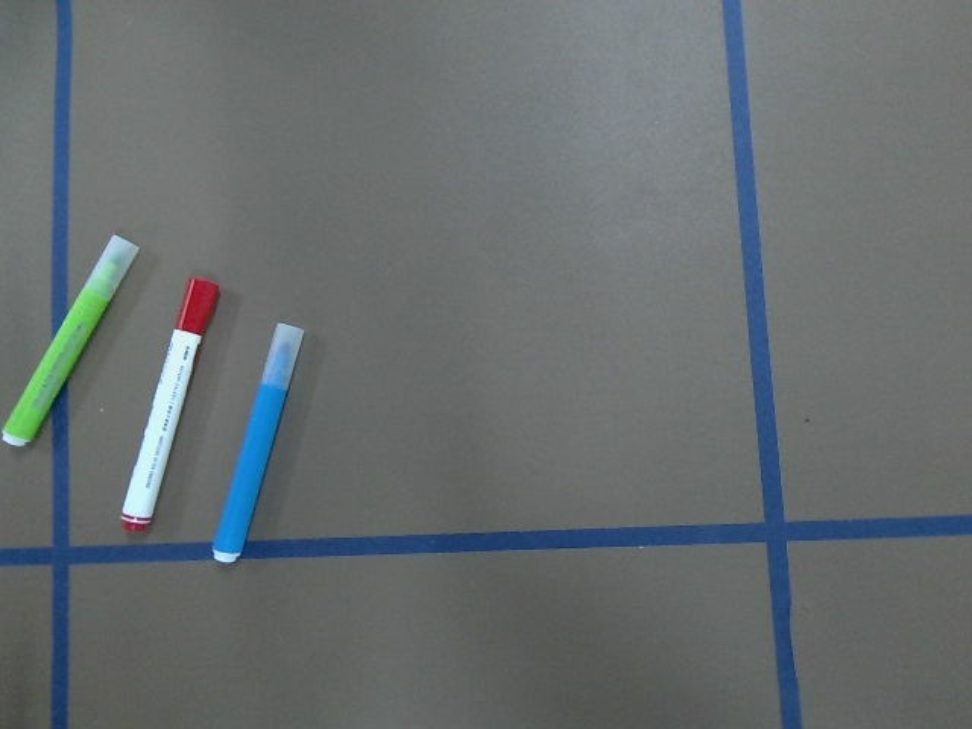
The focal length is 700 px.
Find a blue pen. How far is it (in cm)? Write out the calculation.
Position in the image: (271, 395)
Opposite edges: (224, 561), (291, 327)
Apparent size = √((291 - 224)² + (561 - 327)²) = 243 px
Physical size ≈ 13.1 cm
Depth = focal length · physical size / apparent size = 700 · 13.1 / 243 = 37.7 cm
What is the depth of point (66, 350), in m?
0.399
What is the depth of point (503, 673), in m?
0.370
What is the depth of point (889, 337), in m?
0.369
